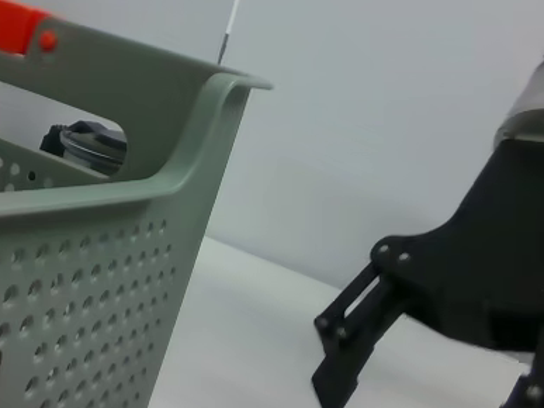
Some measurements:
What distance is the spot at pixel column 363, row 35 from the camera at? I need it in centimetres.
83.9 centimetres
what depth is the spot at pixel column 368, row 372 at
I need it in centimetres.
63.0 centimetres
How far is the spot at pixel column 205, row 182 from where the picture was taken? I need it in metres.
0.302 metres
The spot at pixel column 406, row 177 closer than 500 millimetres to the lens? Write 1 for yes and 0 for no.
0
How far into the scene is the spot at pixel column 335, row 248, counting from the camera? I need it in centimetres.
86.7 centimetres
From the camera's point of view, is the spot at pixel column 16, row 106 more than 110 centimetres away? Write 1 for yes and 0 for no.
0
